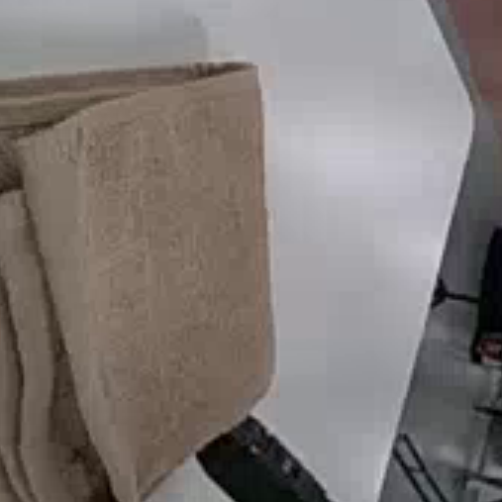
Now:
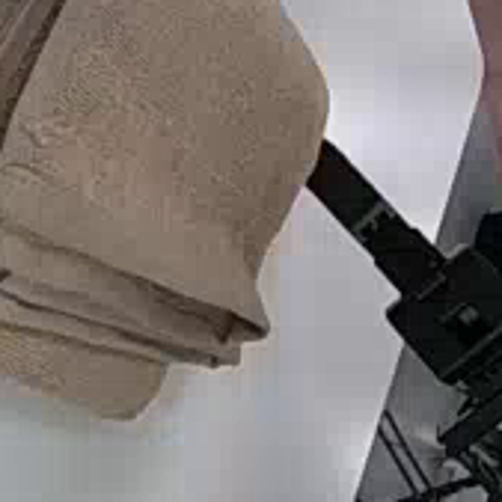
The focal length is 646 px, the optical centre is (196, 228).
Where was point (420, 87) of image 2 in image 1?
[405, 151]
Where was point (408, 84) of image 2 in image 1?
[391, 152]
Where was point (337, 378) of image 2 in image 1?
[333, 452]
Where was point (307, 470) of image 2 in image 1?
out of view
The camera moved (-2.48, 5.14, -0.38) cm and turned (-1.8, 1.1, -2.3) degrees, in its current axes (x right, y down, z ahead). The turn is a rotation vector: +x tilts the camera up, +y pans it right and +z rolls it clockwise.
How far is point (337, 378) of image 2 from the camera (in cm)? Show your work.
Same point in image 1: (333, 452)
Lens distortion: small
With the camera's turn undone = (333, 452) rotated by (1.8, -1.1, 2.3) degrees = (310, 434)
Shift in y = 434 - 378 = 56 px
Pixels from centre = 434 - 228 = 206 px
Depth = (focal length * move down - pixels from centre * move ahead) / shift = (646 * 5.14 - 206 * (-0.38)) / 56 = (3320.44 - (-78.28)) / 56 = 3398.72 / 56 = 60.7 cm
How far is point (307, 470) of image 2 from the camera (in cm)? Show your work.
Same point in image 1: out of view, so can't triangulate
Estimated depth ≈ 58.4 cm
